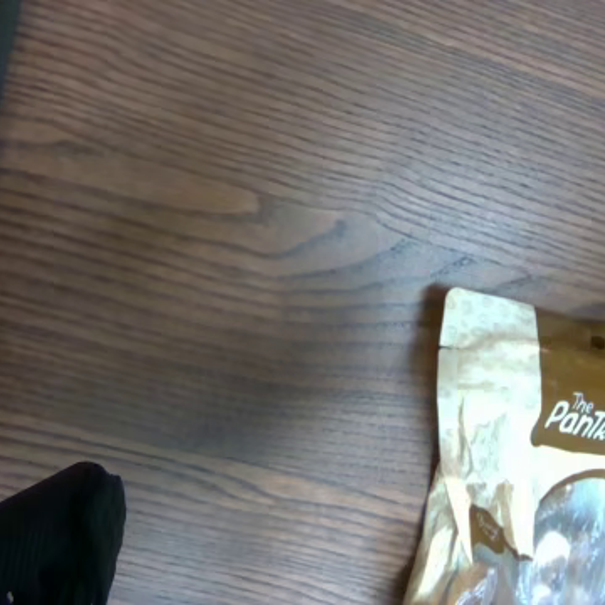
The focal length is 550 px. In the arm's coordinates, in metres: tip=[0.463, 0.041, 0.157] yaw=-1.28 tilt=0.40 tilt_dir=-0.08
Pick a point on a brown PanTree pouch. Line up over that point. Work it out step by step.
Brown PanTree pouch: at (572, 397)
Going straight down, the gripper lands at: (324, 345)
Error right in the picture ≈ 0.104 m
Error up in the picture ≈ -0.019 m
Picture right, in the arm's axes = (cos(yaw), sin(yaw)) = (cos(-1.28), sin(-1.28)) = (0.287, -0.958)
Picture up, in the arm's axes = (-sin(yaw), cos(yaw)) = (0.958, 0.287)
Move = error right × picture right + error up × picture up = 0.104 × (0.287, -0.958) + (-0.019) × (0.958, 0.287) = (0.012, -0.105) m
New position = tip + move = (0.463, 0.041) + (0.012, -0.105) = (0.475, -0.064) m
Length of the move = √(0.012² + (-0.105)²) = 0.106 m
Lined up already (within 0.02 m)? 0.106 ≥ 0.02, so no
